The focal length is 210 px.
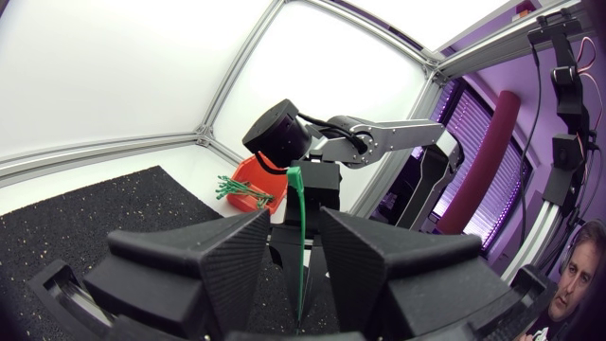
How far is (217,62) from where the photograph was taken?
71.0cm

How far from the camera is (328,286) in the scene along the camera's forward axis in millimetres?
432

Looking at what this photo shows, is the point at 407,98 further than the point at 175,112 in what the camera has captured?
Yes

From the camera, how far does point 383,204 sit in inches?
58.80

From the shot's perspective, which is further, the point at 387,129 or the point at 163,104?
the point at 163,104

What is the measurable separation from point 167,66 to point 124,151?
0.263m

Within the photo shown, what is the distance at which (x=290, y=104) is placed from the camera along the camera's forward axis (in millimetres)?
229

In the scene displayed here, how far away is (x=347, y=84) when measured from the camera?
78.1 centimetres

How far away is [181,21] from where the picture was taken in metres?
0.432

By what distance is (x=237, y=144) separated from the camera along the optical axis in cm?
87.0

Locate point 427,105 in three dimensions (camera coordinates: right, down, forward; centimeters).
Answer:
(52.5, -19.3, 71.4)

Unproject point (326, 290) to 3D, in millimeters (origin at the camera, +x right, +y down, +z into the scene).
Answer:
(73, 310, 417)

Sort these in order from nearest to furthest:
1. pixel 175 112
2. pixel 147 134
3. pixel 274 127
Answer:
pixel 274 127 → pixel 147 134 → pixel 175 112

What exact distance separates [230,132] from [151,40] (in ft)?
1.715

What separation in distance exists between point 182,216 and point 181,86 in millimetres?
428

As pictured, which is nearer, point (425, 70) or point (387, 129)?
point (387, 129)

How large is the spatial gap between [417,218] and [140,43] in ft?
2.430

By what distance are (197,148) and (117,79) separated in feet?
1.532

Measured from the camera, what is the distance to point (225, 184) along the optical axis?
478mm

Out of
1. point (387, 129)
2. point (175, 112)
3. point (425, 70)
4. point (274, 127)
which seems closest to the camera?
point (274, 127)

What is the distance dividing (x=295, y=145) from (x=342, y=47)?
695mm

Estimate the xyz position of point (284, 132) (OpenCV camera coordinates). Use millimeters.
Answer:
(-10, -23, 223)

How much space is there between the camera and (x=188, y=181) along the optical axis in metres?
0.552
